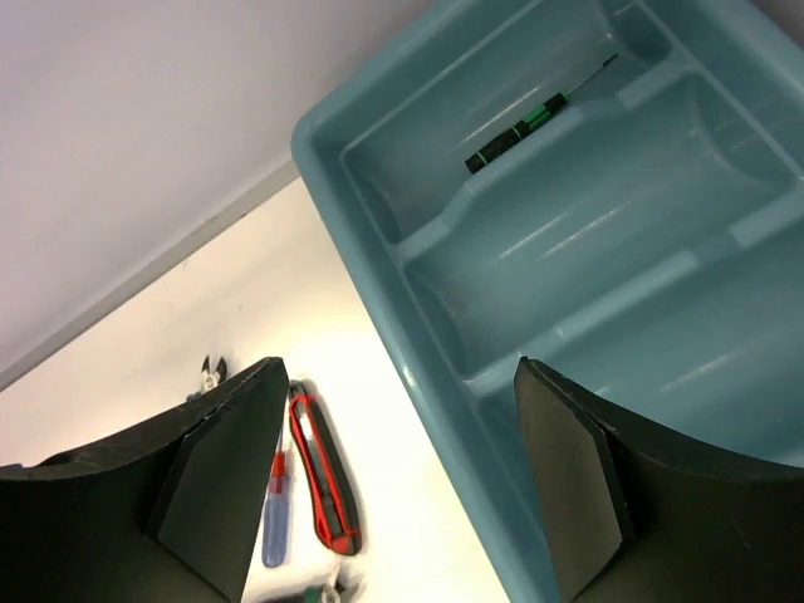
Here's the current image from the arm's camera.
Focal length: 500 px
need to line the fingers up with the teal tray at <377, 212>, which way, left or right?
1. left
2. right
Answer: 1
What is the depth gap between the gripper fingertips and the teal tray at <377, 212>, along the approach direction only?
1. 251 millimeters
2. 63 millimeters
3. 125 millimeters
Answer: 1
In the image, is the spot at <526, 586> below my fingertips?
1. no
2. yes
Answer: 2
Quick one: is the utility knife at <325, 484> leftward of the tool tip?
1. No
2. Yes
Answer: 2
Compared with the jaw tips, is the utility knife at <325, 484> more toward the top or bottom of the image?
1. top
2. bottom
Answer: 2
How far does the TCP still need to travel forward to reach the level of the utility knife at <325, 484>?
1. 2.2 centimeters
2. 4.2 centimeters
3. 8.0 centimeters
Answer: 3
